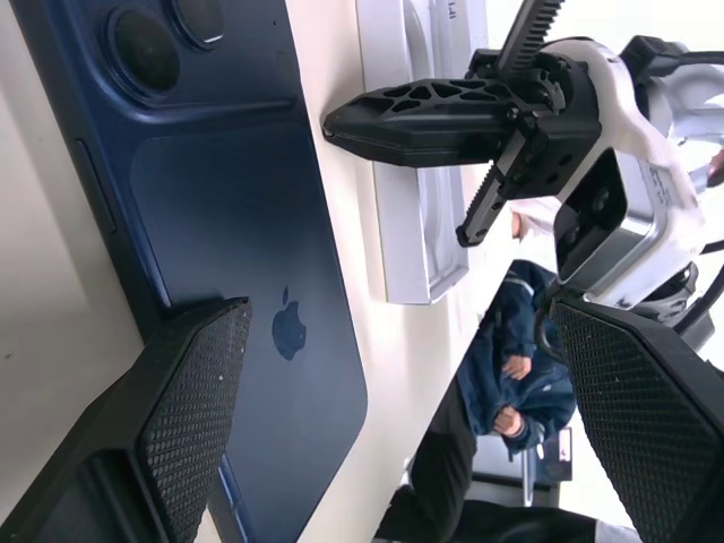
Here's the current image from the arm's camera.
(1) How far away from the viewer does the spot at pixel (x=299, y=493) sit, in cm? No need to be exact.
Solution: 13cm
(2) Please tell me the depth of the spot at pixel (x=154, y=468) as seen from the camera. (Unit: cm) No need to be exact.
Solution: 6cm
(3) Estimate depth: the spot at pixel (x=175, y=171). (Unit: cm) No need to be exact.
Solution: 9cm
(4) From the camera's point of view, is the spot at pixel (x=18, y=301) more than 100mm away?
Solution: no
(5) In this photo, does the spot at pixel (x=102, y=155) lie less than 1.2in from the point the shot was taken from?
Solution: no
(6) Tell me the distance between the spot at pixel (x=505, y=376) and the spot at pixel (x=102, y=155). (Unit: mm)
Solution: 1167mm
